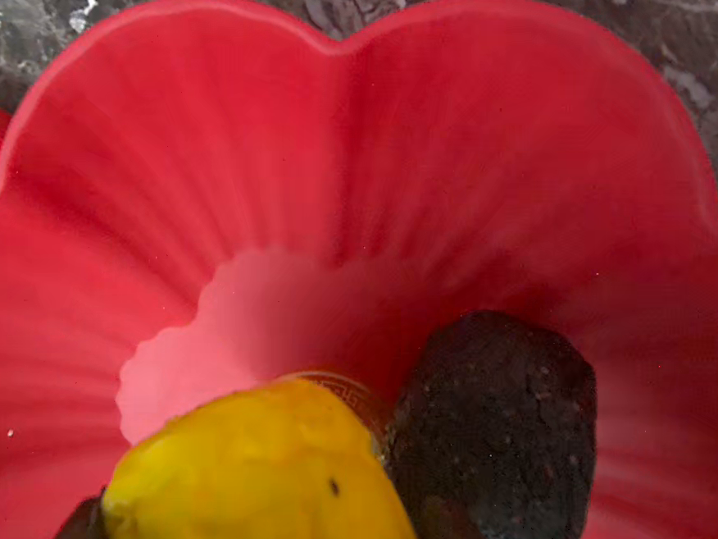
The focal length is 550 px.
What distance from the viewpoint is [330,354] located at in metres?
0.176

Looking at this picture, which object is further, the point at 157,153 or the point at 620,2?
the point at 620,2

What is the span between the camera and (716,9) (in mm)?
174

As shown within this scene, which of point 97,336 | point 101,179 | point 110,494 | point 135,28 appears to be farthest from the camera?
point 97,336

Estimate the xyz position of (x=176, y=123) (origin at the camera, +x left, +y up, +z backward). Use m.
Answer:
(0.049, 0.036, -0.140)

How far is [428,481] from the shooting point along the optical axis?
0.132m

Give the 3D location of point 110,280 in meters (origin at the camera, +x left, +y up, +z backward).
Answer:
(0.074, -0.003, -0.154)

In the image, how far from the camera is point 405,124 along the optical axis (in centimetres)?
14.5

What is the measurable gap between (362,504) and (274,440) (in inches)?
0.59

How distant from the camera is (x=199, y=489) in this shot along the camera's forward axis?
0.076 metres

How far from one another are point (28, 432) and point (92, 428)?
0.019 meters

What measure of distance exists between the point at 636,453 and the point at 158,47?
159mm

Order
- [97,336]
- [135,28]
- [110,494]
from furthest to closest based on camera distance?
[97,336] → [135,28] → [110,494]

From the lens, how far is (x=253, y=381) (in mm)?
175

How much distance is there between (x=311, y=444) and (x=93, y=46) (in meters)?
0.096

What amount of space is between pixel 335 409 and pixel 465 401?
5.6cm

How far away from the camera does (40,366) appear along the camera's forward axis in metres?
0.151

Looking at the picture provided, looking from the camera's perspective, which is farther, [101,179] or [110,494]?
[101,179]

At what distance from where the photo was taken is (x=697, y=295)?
0.477 ft

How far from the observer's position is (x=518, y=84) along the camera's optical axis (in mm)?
134

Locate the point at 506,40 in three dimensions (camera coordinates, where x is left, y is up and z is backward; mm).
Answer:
(-32, 48, -127)

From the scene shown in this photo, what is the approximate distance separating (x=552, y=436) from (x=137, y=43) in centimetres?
12.7

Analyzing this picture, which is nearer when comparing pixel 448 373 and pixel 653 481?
pixel 448 373
